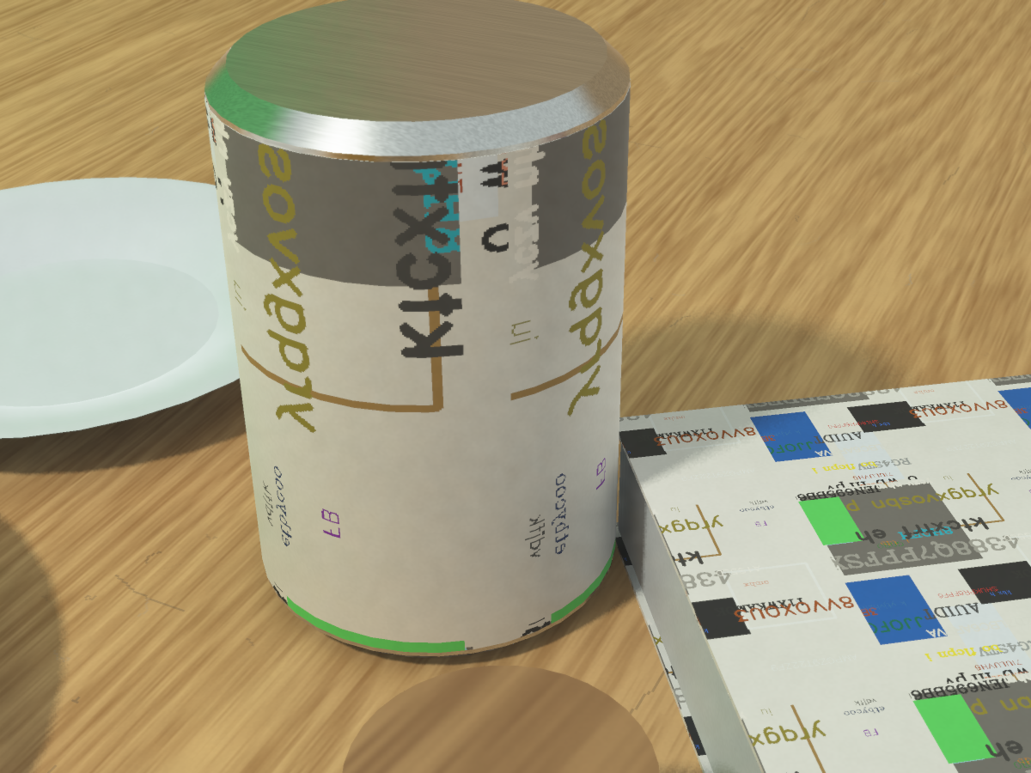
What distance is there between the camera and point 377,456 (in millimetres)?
260

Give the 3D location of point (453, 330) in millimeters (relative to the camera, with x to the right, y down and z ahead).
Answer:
(-10, -9, 246)

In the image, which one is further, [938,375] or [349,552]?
[938,375]

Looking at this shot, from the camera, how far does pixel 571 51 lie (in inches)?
10.14

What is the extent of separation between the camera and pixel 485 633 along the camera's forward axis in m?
0.28

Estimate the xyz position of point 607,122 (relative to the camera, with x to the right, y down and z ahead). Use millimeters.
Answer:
(15, -44, 246)

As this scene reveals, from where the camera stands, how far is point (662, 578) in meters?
0.28

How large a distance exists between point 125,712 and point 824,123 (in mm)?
339

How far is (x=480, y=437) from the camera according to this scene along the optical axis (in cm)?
25.8

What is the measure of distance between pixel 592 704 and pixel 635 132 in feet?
1.07

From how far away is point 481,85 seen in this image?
0.24 meters

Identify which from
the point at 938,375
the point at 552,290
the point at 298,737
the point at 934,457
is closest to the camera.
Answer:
the point at 552,290

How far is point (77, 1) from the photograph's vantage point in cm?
64.8

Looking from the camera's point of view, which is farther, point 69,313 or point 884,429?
point 69,313

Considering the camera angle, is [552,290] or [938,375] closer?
[552,290]

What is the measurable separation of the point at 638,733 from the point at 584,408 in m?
0.07

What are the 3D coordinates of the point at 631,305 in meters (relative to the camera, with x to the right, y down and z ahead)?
(0.032, -0.022, 0.409)

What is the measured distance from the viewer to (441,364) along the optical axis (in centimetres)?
24.9

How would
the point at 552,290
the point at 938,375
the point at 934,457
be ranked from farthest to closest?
the point at 938,375, the point at 934,457, the point at 552,290

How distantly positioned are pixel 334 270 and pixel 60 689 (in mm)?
103

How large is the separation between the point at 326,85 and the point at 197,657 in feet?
0.38

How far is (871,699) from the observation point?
238 millimetres

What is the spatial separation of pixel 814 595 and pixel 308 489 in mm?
92
